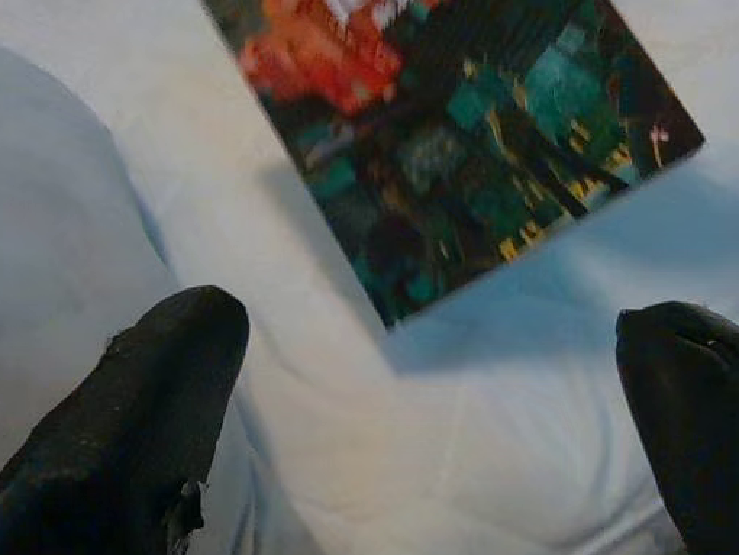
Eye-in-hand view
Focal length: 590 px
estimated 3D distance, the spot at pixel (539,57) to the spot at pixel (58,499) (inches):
8.0
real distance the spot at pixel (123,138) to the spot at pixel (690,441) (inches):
18.2
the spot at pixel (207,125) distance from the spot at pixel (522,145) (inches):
11.6
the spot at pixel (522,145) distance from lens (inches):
8.7
